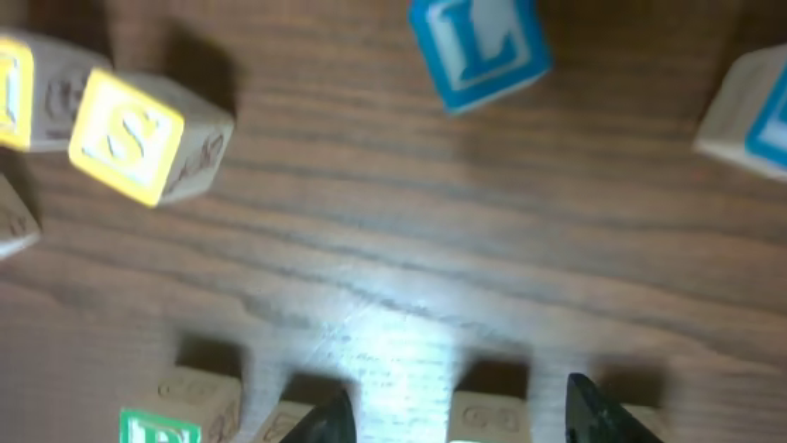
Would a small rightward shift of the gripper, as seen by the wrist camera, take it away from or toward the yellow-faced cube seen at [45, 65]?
away from
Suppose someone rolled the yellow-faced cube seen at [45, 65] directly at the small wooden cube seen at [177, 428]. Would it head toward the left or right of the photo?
right
